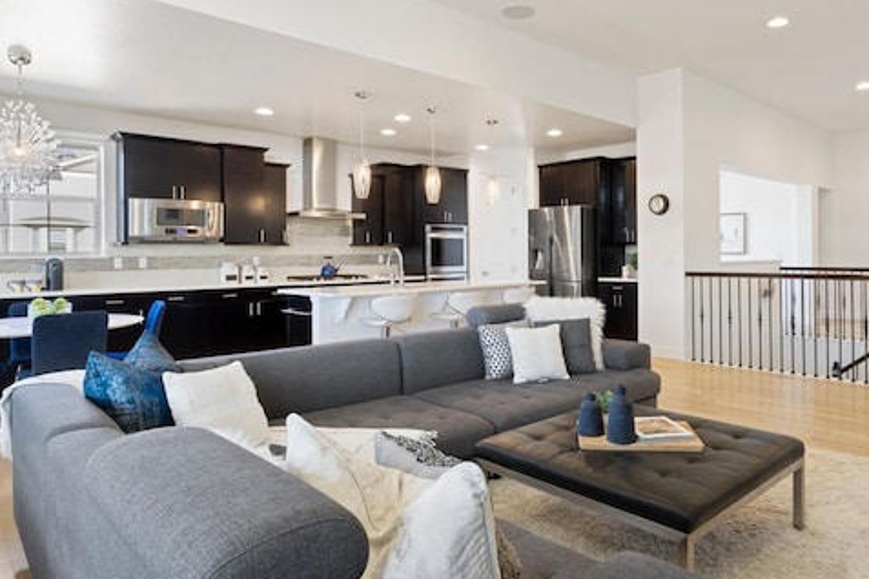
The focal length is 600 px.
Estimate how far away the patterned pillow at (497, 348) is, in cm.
375.8
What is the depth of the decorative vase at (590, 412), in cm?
251.6
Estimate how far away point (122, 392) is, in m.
2.072
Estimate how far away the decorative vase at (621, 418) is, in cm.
242.4
